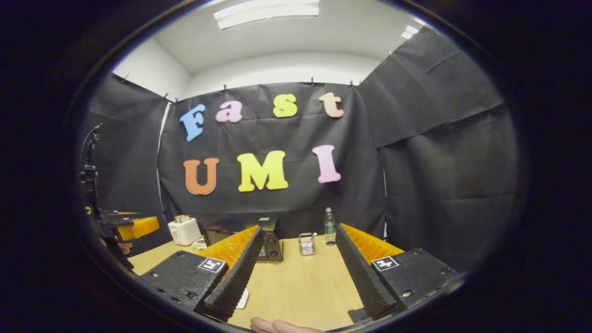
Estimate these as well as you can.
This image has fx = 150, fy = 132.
<question>Estimate depth: pixel column 299, row 81.</question>
<answer>115.0 cm.</answer>
<question>What is the direct line distance between pixel column 299, row 81 and pixel column 416, row 203?</question>
<answer>145.1 cm.</answer>
<question>What's the distance between pixel column 246, row 129 and pixel column 342, row 276?</question>
<answer>115.9 cm.</answer>
<question>I wonder if pixel column 274, row 72 is further away from the camera than pixel column 246, row 129.</question>
<answer>Yep.</answer>
<question>distance from pixel column 274, row 72 to pixel column 337, row 173?</question>
<answer>128.4 cm.</answer>
<question>From where this photo was taken, how far away is pixel column 342, row 276?</question>
<answer>38.0 cm.</answer>
<question>In terms of distance to the camera, which is greater: pixel column 337, row 173 or pixel column 416, row 203?</question>
<answer>Pixel column 337, row 173.</answer>
